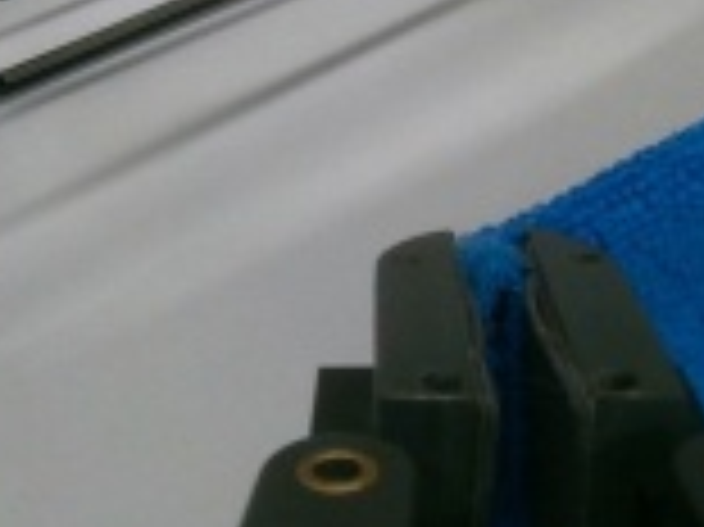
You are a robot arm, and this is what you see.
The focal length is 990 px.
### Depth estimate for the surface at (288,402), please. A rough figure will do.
about 0.16 m

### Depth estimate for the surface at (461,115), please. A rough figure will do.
about 0.20 m

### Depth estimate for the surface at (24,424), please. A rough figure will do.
about 0.15 m

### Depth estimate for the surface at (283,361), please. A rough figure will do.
about 0.16 m

